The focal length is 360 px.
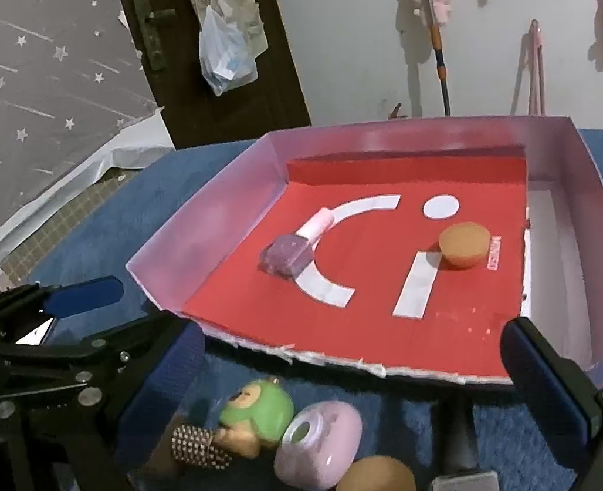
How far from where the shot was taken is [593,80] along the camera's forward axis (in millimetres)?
926

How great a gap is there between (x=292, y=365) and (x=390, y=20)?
1.421 m

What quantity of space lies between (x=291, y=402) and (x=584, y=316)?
18.7cm

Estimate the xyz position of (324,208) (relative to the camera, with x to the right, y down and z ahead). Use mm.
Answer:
(21, -34, 329)

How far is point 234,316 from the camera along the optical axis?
276 mm

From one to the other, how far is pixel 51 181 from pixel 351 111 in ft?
4.314

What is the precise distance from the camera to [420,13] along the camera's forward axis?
1049 mm

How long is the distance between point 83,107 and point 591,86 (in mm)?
1686

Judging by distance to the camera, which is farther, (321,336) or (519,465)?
(321,336)

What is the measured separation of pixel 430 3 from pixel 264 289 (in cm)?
121.0

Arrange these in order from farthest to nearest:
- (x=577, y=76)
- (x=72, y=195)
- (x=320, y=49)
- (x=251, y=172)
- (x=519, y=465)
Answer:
(x=320, y=49) → (x=577, y=76) → (x=72, y=195) → (x=251, y=172) → (x=519, y=465)

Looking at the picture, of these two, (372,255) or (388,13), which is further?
(388,13)

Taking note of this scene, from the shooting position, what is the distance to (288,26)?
1419 millimetres

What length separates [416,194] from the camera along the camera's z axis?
0.326m

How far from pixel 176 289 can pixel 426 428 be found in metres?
0.223

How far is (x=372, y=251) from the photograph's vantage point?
29.1 cm

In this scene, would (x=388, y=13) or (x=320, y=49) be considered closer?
(x=388, y=13)

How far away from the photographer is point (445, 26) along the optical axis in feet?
3.646

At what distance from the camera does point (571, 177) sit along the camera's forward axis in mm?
234

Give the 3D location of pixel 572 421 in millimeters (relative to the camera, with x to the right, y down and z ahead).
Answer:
(59, 42, 57)

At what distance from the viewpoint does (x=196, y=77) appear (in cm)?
106.4

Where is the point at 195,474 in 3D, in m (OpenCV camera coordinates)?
(-0.070, 0.141, 0.183)

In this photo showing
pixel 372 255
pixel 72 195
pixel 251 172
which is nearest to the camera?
pixel 372 255
